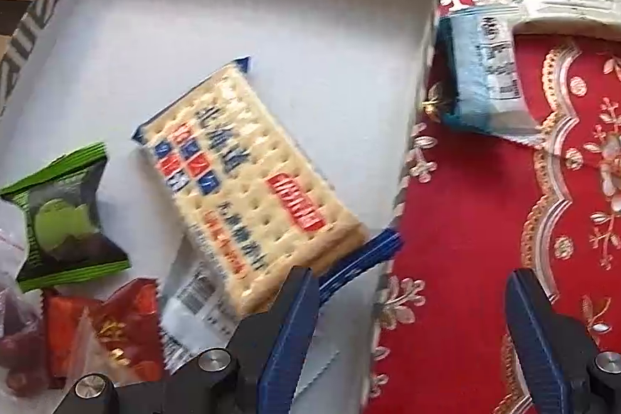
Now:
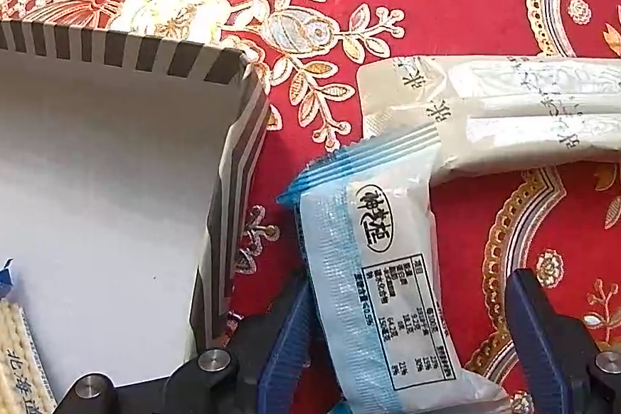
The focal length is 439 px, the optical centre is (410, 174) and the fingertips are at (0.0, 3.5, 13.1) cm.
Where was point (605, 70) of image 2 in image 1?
out of view
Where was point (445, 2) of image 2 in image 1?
out of view
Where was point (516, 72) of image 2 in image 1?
out of view
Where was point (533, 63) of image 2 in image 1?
out of view
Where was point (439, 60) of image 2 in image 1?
out of view
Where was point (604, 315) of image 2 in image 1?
[612, 117]
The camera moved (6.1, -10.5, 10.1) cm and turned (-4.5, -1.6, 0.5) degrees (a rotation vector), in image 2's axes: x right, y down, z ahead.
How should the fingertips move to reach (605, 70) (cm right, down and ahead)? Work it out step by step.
In image 1: out of view, so can't triangulate
Estimated depth: about 13.9 cm
Right of the camera: about 6.8 cm
Down from the camera: about -3.6 cm
Offset = (right, down, depth) - fingertips = (6.8, -3.6, 13.9) - (0.0, 3.5, 13.1) = (6.8, -7.1, 0.8) cm
Would closing now pinch that exact spot? no
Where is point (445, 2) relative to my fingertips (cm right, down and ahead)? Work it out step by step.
In image 1: out of view, so can't triangulate
Estimated depth: about 15.5 cm
Right of the camera: about 1.3 cm
Down from the camera: about -6.4 cm
Offset = (right, down, depth) - fingertips = (1.3, -6.4, 15.5) - (0.0, 3.5, 13.1) = (1.3, -9.9, 2.4) cm
Would closing now pinch that exact spot? no
